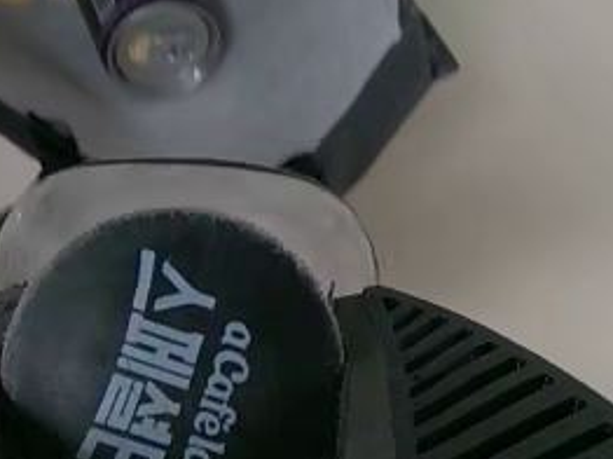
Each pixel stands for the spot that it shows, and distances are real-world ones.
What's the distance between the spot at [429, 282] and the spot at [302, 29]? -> 13.4 cm
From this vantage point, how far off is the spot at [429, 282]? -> 44.9 cm
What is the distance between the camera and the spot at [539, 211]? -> 46.8 cm
